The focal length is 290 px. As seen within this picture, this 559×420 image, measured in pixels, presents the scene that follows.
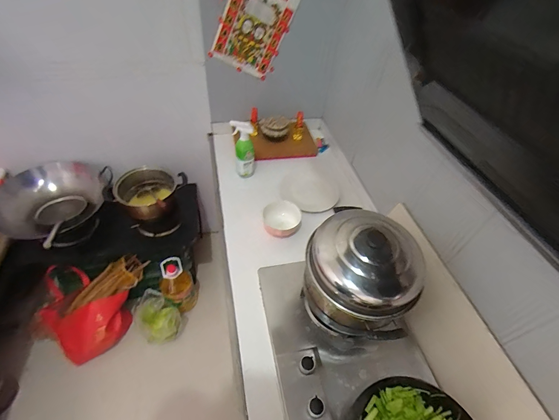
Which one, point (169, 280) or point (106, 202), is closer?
point (106, 202)

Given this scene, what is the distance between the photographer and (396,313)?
62.9 cm

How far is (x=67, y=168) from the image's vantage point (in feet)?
3.927

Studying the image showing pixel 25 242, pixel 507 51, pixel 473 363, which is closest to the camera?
pixel 507 51

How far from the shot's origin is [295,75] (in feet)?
4.124

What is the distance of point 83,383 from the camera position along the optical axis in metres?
1.314

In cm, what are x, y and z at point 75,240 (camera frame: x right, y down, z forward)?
(-86.4, 12.9, 121.3)

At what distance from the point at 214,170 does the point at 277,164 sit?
0.933 ft

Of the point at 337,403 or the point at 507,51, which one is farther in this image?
the point at 337,403

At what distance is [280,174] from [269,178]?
5.0 centimetres

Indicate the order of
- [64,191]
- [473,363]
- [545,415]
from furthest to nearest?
1. [64,191]
2. [473,363]
3. [545,415]

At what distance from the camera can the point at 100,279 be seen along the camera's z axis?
1291 mm

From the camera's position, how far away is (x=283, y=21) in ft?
3.453

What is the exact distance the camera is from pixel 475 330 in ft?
2.152

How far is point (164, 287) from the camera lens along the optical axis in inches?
54.52

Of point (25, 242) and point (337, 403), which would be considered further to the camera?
point (25, 242)

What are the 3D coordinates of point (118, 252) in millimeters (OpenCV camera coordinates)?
(-736, 193, 1308)

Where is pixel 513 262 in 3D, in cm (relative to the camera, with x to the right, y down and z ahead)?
(48.1, 10.7, 58.9)

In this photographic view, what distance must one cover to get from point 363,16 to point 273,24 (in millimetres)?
364

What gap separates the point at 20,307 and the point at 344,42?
5.964ft

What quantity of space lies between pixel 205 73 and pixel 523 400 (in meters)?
1.300

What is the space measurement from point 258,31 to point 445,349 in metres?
1.155

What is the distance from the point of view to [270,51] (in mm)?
1118
